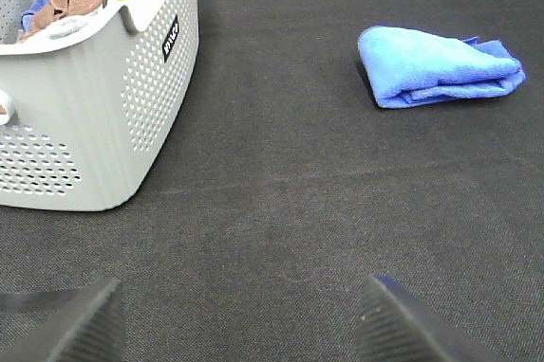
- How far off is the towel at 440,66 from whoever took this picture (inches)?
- 20.0 in
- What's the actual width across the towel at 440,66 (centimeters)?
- 7.4 cm
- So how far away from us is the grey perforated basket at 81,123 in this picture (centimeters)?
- 36.0 cm
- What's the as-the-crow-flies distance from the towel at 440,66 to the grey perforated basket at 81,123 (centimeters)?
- 37.7 cm
